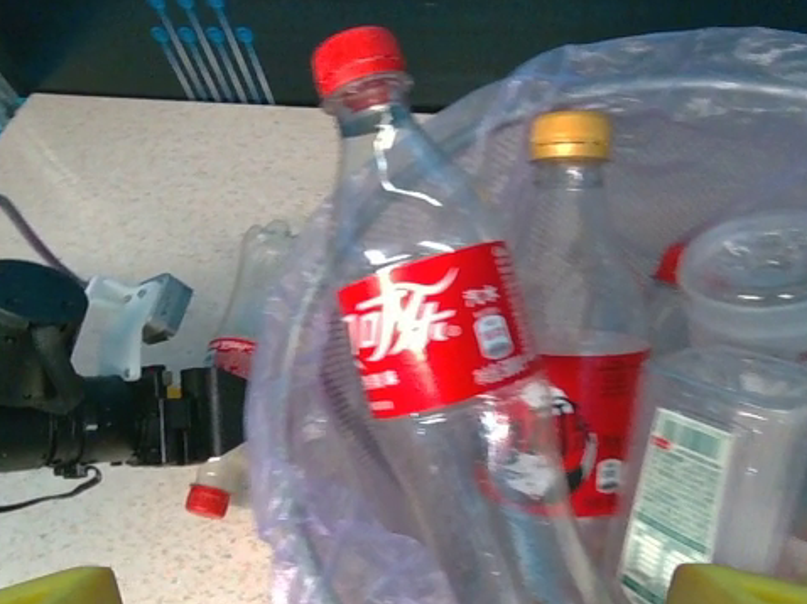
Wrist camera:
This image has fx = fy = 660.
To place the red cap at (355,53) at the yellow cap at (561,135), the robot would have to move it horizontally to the right in the image.
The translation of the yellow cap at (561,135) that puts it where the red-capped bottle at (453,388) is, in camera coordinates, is 4.7 cm left, 9.5 cm down and 4.7 cm back.
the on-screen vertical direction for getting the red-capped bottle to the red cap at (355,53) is up
